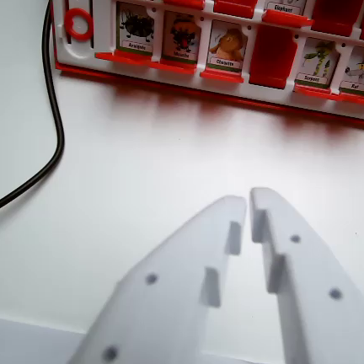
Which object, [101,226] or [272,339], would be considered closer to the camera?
[272,339]

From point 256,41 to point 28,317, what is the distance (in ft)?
0.71

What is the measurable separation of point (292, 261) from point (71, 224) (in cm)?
15.8

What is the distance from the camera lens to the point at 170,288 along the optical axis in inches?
2.51

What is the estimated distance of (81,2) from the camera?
0.19 m

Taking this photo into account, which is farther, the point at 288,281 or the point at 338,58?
the point at 338,58

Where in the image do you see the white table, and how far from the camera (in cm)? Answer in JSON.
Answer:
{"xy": [155, 160], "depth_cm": 20.4}

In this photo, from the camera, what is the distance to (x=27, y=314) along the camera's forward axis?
0.592 feet

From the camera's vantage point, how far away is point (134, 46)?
20.6 cm

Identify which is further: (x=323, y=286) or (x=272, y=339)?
(x=272, y=339)

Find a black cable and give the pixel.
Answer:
(60,136)

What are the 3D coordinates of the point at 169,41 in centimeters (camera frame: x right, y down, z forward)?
(-0.8, -9.7, 19.9)

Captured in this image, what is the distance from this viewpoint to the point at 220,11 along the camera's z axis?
6.96 inches

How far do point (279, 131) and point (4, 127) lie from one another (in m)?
0.19

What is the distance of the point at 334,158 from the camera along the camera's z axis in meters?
0.20

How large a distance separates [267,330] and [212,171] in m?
0.10

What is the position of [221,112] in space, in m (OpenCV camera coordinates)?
(0.029, -0.052, 0.212)

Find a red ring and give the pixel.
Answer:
(77, 24)

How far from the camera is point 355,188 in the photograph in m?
0.19

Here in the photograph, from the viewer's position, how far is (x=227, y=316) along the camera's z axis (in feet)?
0.57
